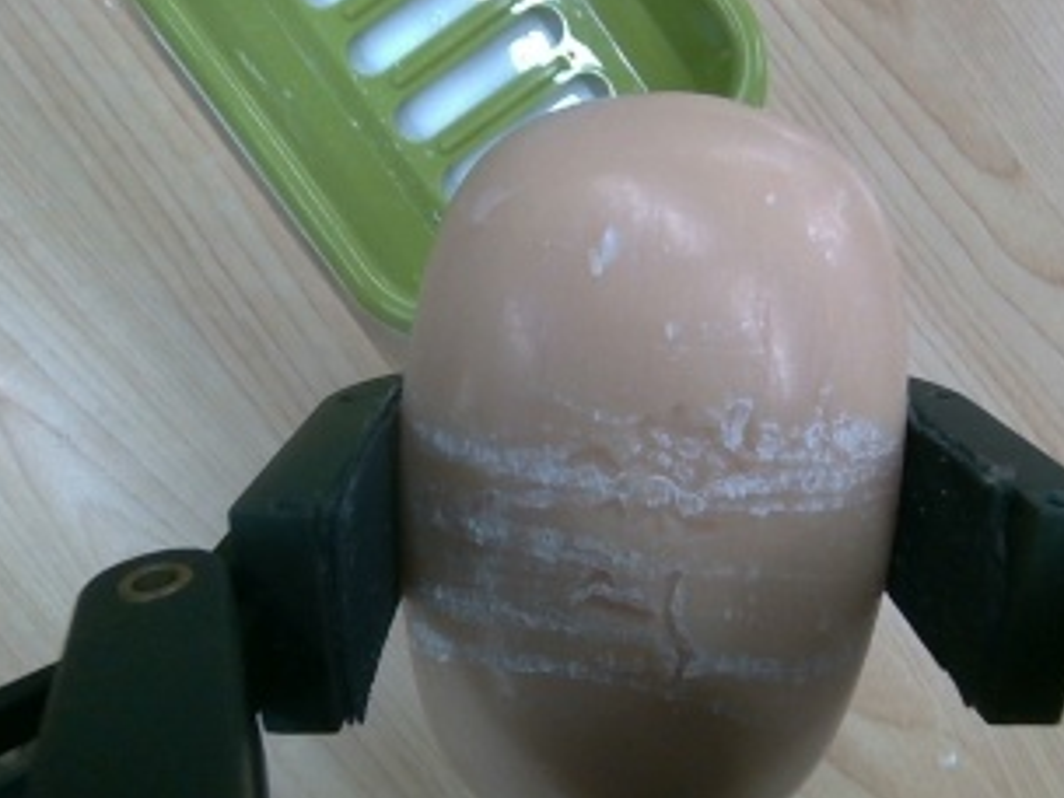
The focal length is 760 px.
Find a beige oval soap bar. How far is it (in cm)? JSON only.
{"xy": [652, 372], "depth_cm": 7.5}
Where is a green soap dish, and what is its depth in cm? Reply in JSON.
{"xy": [365, 82], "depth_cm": 16.6}
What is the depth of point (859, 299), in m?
0.08
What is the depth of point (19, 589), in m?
0.18
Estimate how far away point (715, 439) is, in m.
0.08
